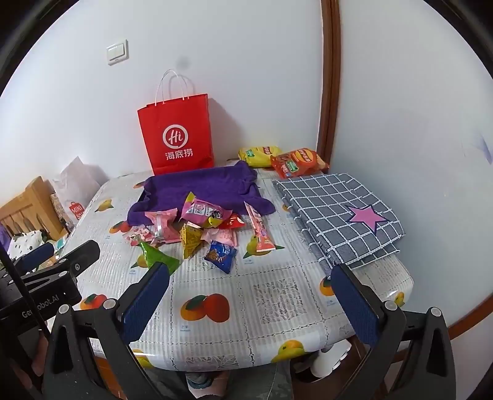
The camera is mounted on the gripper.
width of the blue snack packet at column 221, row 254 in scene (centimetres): 4.7
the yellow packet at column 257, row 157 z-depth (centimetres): 65.9
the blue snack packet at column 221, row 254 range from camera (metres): 0.349
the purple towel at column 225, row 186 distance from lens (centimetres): 57.3
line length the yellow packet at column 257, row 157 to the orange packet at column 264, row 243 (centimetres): 37.6
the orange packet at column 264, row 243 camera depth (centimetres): 38.3
